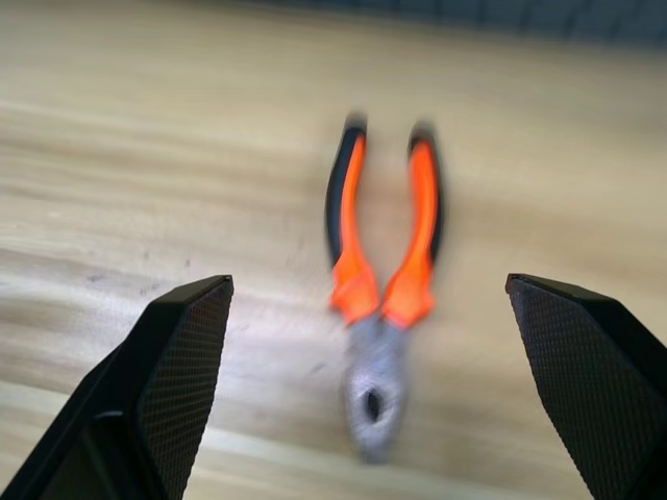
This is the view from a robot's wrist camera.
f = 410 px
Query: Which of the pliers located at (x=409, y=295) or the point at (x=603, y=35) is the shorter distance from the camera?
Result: The pliers located at (x=409, y=295).
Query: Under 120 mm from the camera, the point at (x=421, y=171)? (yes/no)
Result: No.
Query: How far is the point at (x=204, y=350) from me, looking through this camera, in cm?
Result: 8 cm.
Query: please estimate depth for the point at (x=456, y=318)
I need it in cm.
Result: 18 cm.
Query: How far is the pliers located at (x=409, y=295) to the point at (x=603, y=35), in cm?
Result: 20 cm.
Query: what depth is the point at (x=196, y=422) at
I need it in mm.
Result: 76 mm.
